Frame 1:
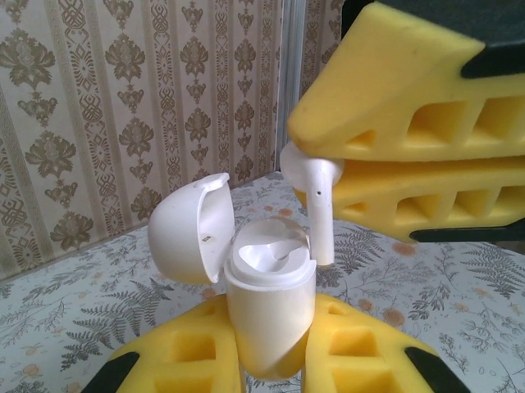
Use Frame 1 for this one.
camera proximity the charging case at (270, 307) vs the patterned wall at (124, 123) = the charging case
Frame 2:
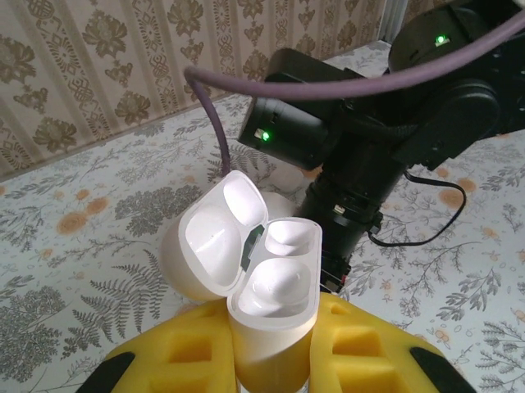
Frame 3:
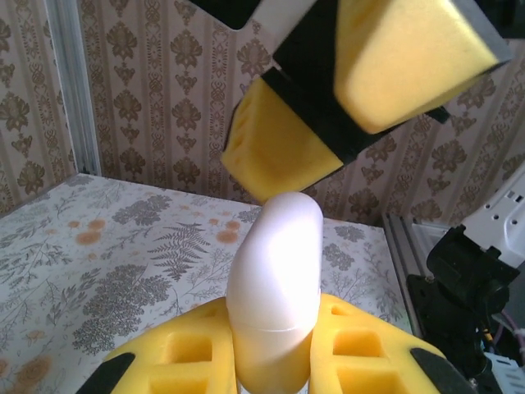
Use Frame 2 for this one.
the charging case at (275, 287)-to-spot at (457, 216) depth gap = 14.5 inches
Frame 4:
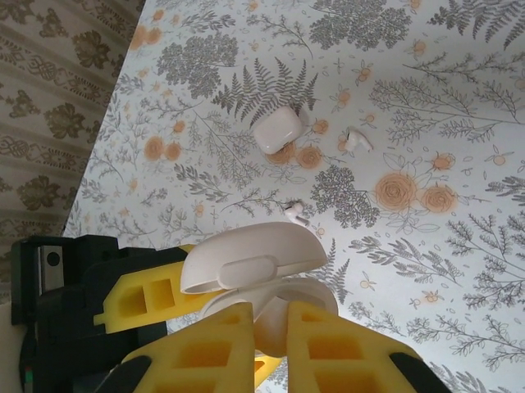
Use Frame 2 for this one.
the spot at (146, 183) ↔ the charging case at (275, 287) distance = 18.4 inches
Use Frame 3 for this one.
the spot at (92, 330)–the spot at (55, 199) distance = 14.2 inches
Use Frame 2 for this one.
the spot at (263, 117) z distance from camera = 8.0 inches
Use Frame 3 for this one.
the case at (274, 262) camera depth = 2.6 inches
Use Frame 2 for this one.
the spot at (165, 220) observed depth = 18.1 inches
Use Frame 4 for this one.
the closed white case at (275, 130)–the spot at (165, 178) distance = 7.6 inches
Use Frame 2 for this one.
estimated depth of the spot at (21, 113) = 20.2 inches
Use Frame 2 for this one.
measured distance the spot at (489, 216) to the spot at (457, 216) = 1.9 inches
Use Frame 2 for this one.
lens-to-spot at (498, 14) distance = 6.5 inches
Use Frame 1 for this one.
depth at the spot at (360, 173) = 3.2 inches
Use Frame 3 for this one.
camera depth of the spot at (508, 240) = 13.8 inches
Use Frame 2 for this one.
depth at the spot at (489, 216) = 17.8 inches
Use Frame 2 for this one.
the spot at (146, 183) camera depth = 20.0 inches
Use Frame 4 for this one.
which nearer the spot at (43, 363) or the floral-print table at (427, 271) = the spot at (43, 363)
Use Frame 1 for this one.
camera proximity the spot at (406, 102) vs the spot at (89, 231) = the spot at (406, 102)
